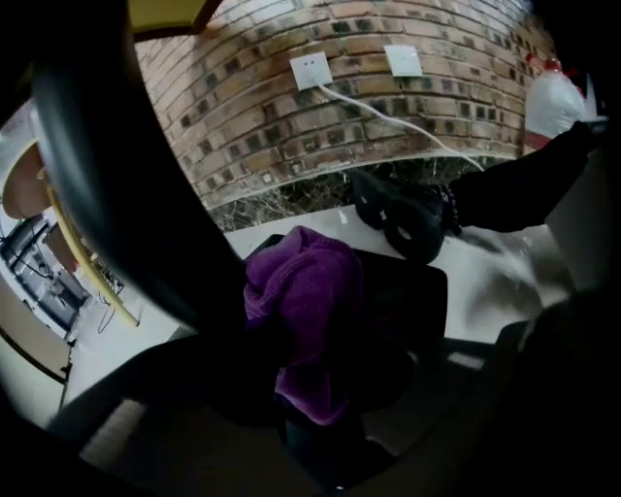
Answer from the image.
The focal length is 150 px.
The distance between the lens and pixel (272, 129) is 14 inches.
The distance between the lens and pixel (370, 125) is 12 inches.
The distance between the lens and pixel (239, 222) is 22 inches.
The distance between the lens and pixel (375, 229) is 13 inches.
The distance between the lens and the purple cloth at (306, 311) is 3 inches.
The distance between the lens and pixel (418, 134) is 12 inches.
